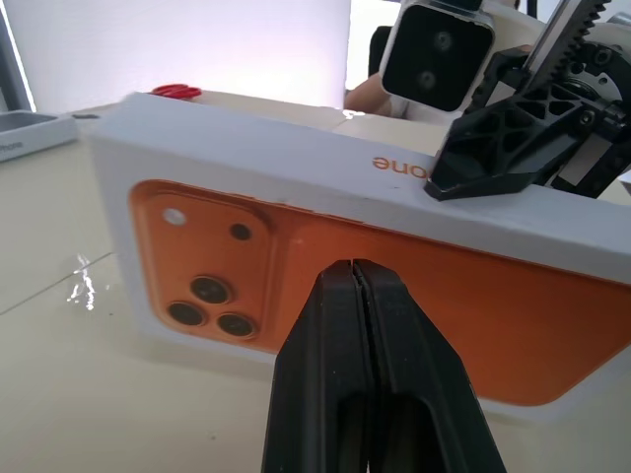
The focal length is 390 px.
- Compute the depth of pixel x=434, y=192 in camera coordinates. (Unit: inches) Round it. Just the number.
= 4
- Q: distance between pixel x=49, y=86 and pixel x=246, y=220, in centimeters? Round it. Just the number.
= 101
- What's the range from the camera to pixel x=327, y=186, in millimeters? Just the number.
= 105
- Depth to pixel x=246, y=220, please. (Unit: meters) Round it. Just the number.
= 0.12
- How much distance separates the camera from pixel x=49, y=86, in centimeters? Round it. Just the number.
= 87
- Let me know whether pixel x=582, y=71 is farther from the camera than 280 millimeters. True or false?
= False
